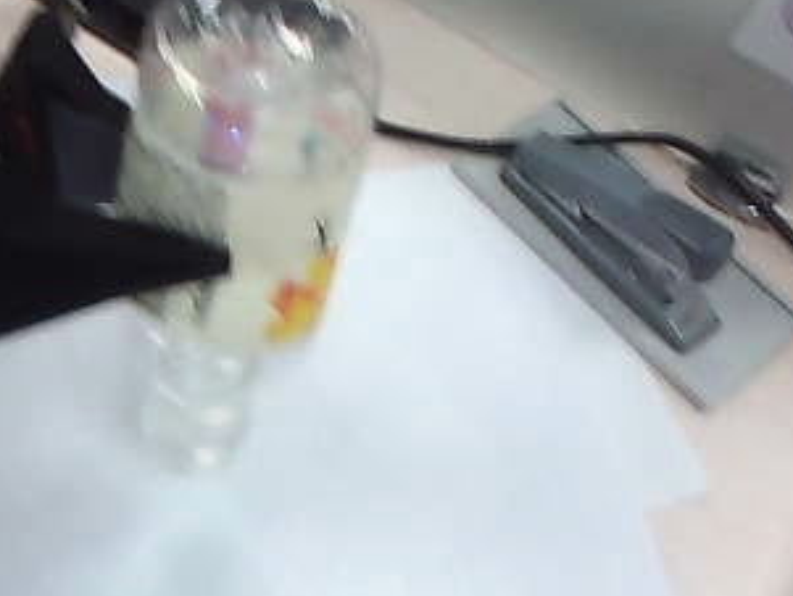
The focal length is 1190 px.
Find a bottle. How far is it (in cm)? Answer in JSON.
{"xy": [230, 193], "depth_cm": 34.0}
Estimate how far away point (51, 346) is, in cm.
54.2
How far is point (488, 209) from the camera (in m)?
0.635
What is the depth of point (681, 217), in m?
0.581
